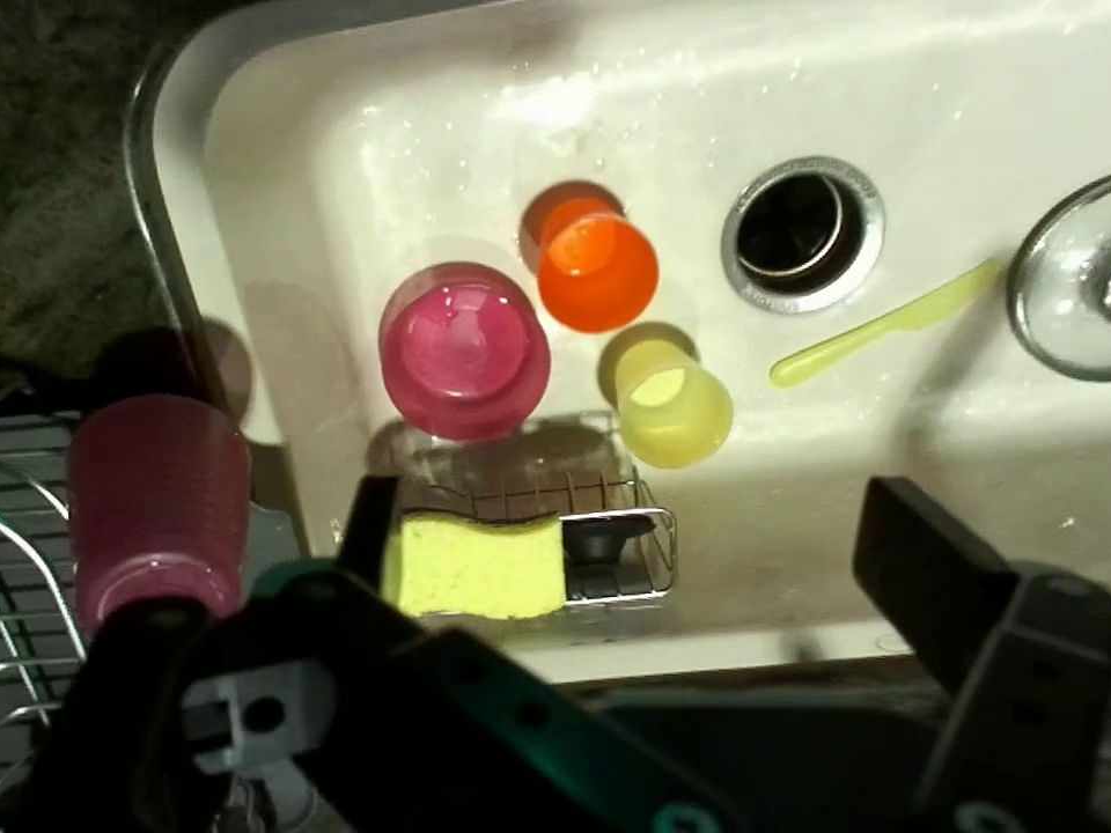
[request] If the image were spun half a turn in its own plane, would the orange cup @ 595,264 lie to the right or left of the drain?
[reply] right
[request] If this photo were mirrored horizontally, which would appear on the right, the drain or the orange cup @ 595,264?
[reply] the orange cup
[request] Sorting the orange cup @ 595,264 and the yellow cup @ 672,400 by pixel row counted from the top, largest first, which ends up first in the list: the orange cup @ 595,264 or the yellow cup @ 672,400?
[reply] the yellow cup
